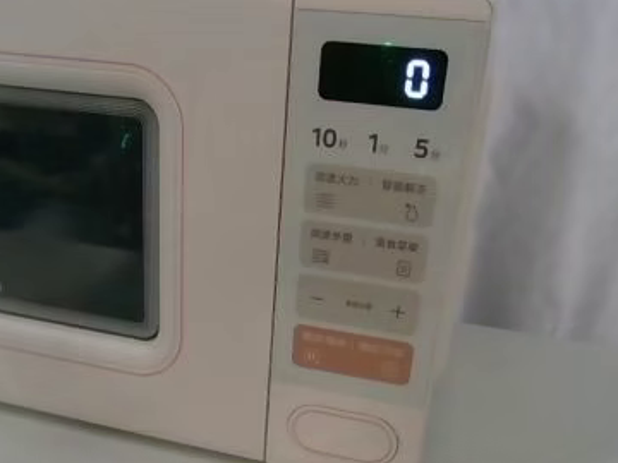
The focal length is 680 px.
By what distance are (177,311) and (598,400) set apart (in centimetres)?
32.1

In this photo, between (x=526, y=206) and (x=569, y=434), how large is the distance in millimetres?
266

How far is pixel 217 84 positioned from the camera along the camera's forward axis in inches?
12.22

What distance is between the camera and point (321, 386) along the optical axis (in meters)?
0.337

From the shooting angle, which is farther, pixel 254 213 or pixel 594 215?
pixel 594 215

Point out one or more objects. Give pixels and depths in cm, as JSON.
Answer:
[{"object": "control panel", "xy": [368, 227], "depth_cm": 31.0}, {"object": "orange key", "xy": [351, 355], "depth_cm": 32.9}]

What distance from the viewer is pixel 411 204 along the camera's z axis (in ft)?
0.994

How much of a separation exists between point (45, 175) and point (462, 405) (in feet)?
1.007

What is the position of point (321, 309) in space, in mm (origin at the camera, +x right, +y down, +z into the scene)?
(6, 38, 326)

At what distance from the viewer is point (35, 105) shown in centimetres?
33.8

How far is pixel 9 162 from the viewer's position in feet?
1.157

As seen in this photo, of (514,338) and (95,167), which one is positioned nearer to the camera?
(95,167)

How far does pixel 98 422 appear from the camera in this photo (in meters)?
0.382

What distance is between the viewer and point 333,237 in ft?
1.034

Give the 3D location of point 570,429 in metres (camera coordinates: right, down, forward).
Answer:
(0.176, 0.134, 0.446)

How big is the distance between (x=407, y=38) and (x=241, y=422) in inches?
8.25

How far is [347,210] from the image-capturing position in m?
0.310

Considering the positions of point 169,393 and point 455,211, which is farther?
point 169,393
